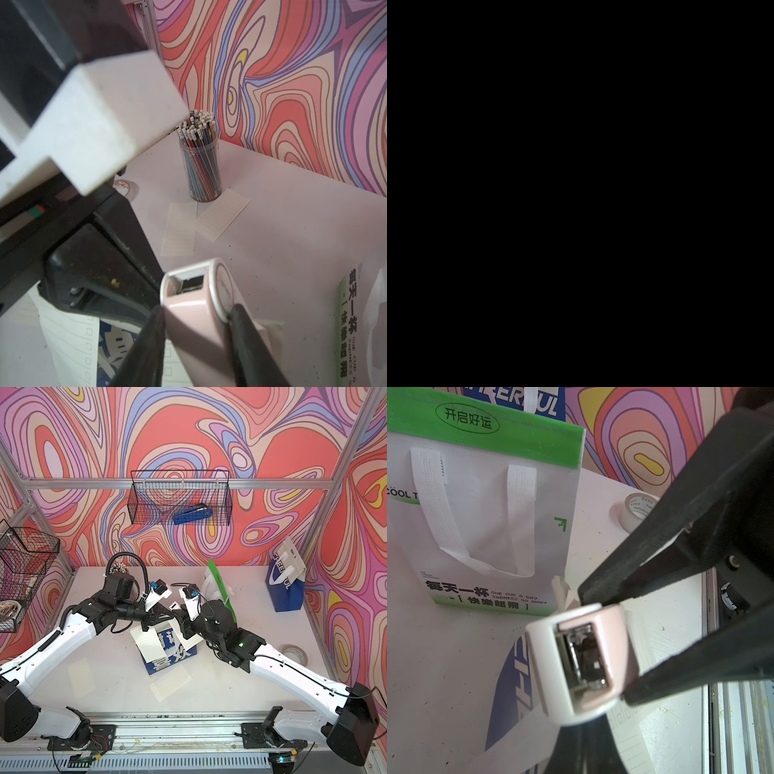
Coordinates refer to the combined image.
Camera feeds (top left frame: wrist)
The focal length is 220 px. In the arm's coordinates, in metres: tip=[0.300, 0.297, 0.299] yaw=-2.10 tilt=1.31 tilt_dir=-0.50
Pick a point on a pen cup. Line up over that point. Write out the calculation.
Pen cup: at (201, 167)
Spot straight below the gripper: (201, 316)
Offset right in the image ≈ -0.021 m
Offset up in the image ≈ 0.350 m
Image right, in the arm's axes = (cos(yaw), sin(yaw)) = (cos(-2.10), sin(-2.10)) = (-0.505, -0.863)
Image up, in the arm's axes = (-sin(yaw), cos(yaw)) = (0.863, -0.505)
Move = offset right × image right + offset up × image up = -0.021 × (-0.505, -0.863) + 0.350 × (0.863, -0.505) = (0.313, -0.159) m
New position = tip + move = (0.300, 0.297) + (0.313, -0.159) = (0.613, 0.138) m
Distance to move = √(0.313² + (-0.159)²) = 0.351 m
Lined up before the move (within 0.02 m)? 0.351 ≥ 0.02, so no
